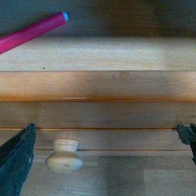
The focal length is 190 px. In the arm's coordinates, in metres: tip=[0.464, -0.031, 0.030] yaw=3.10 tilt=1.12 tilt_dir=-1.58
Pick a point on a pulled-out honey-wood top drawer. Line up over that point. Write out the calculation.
Pulled-out honey-wood top drawer: at (92, 86)
Where the gripper would land: (107, 127)
Offset right in the picture ≈ -0.006 m
Offset up in the picture ≈ 0.003 m
Picture right, in the arm's axes = (cos(yaw), sin(yaw)) = (cos(3.10), sin(3.10)) = (-0.999, 0.042)
Picture up, in the arm's axes = (-sin(yaw), cos(yaw)) = (-0.042, -0.999)
Move = offset right × picture right + offset up × picture up = -0.006 × (-0.999, 0.042) + 0.003 × (-0.042, -0.999) = (0.006, -0.003) m
Target = tip + move = (0.464, -0.031) + (0.006, -0.003) = (0.470, -0.034) m
Distance to move = √(0.006² + (-0.003)²) = 0.007 m
Lined up already (within 0.02 m)? 0.007 < 0.02, so yes
